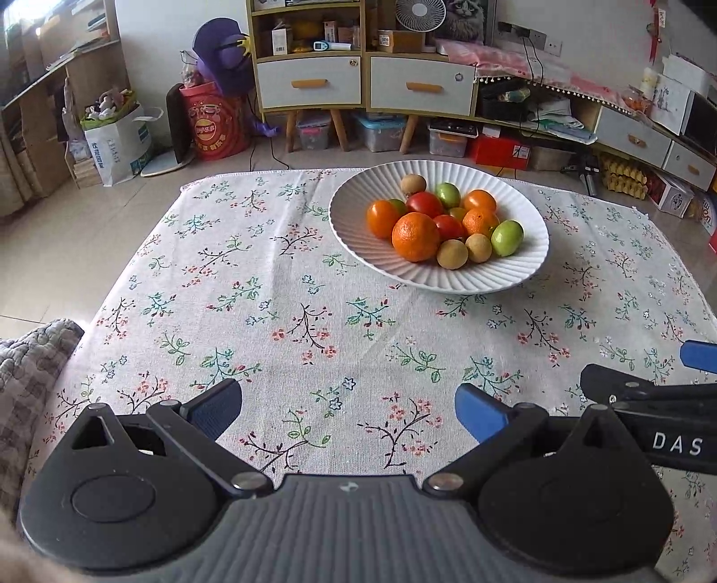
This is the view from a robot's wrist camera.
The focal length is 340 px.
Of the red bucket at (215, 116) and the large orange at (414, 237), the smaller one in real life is the large orange.
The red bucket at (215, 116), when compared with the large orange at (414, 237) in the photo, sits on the left.
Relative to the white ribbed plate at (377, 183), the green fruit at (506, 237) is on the right in the image.
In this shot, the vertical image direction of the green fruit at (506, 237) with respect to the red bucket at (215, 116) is down.
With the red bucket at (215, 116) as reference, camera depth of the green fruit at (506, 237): closer.
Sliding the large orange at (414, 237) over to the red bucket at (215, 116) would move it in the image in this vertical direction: up.
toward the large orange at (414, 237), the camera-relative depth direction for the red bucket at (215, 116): closer
